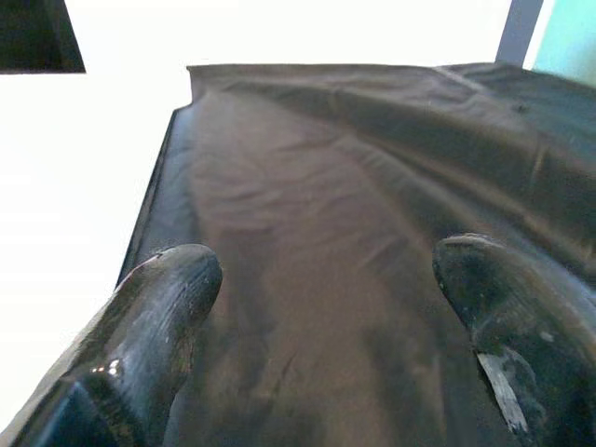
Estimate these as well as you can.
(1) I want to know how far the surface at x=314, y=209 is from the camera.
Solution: Approx. 28.4 centimeters.
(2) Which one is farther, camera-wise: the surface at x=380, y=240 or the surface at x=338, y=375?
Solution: The surface at x=380, y=240.
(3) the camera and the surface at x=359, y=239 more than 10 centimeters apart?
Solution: Yes.
